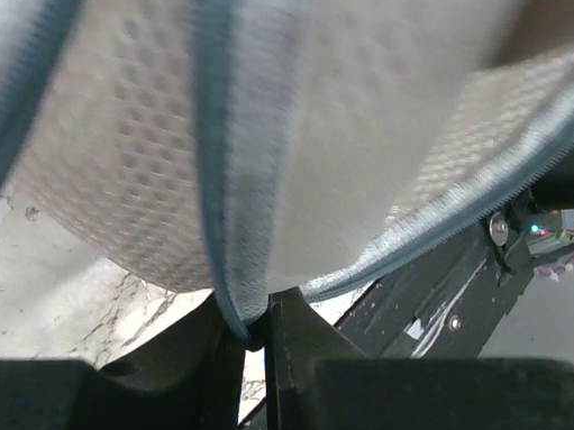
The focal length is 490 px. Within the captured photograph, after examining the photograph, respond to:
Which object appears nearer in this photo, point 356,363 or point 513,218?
point 356,363

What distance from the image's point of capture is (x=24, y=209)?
194mm

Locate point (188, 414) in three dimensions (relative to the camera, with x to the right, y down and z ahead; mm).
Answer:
(-9, 19, 46)

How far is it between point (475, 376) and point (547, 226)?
0.512 meters

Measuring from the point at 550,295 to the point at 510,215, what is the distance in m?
0.118

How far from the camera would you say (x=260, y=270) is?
92mm

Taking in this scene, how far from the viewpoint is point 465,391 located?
3.3 cm

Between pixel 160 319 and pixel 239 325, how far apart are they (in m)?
0.148

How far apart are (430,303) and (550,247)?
0.201m

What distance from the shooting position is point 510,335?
0.437 metres

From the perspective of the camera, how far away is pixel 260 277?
0.094 m

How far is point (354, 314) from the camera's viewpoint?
0.315 m

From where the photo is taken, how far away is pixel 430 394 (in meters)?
0.032

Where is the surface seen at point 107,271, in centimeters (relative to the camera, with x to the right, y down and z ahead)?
(-8.0, 2.5, 21.4)

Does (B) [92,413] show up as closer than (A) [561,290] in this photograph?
Yes

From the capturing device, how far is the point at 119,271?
0.218 meters

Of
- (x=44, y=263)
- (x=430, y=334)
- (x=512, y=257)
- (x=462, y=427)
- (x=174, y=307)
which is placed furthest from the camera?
(x=512, y=257)
